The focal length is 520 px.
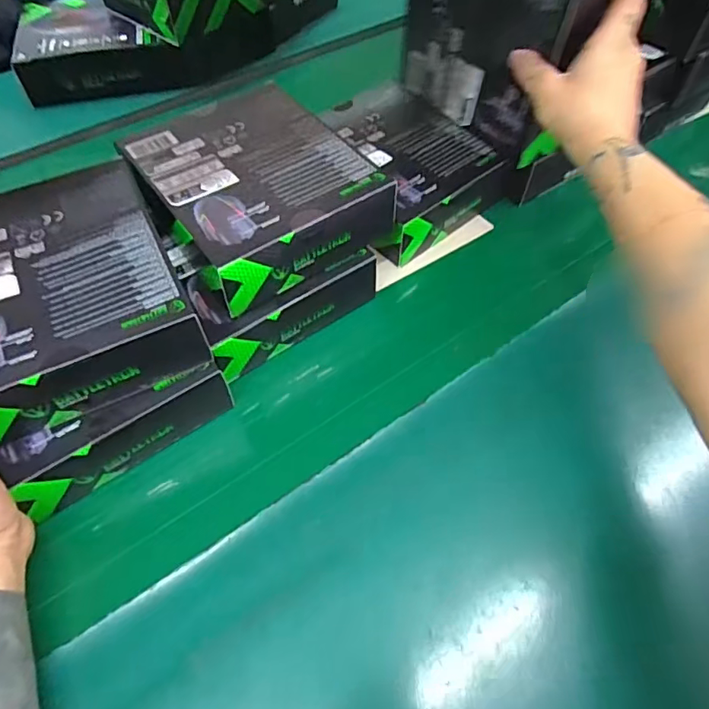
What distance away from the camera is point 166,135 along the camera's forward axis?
0.436 metres

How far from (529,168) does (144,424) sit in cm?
42.0

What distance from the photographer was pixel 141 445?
1.230 feet

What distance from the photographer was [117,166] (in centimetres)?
41.1

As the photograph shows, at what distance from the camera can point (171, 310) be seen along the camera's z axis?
0.336 metres

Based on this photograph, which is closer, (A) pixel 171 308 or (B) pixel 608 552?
(A) pixel 171 308

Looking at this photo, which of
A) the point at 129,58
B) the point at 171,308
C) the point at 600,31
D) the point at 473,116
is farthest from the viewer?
the point at 129,58

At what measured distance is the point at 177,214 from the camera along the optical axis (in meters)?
0.389

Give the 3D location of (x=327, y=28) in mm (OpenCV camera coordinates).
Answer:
(-35, -427, 687)

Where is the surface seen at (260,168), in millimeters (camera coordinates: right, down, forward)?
(-74, -147, 415)

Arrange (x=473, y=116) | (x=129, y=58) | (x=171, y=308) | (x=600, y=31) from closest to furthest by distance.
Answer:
1. (x=171, y=308)
2. (x=600, y=31)
3. (x=473, y=116)
4. (x=129, y=58)

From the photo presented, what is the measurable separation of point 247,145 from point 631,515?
16.79 inches

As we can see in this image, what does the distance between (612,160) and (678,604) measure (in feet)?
1.046

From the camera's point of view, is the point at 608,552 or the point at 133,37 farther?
the point at 133,37

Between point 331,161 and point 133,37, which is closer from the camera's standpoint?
point 331,161

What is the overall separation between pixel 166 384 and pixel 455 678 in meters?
0.331

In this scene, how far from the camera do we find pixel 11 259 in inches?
14.29

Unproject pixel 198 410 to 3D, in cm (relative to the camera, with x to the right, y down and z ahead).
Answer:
(-11.6, 4.2, 39.0)

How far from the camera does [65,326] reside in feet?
1.090

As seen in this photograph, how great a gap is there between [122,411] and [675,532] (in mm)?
403

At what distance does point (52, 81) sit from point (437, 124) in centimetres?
44.6

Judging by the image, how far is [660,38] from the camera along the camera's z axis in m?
0.507

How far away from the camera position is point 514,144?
48.4 cm
